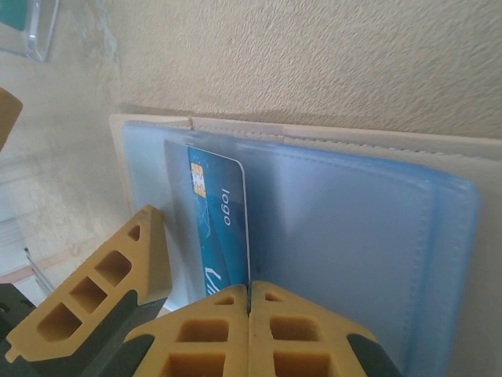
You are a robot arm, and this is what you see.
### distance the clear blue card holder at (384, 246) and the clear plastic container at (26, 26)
229 mm

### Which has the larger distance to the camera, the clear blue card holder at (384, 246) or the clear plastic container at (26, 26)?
The clear plastic container

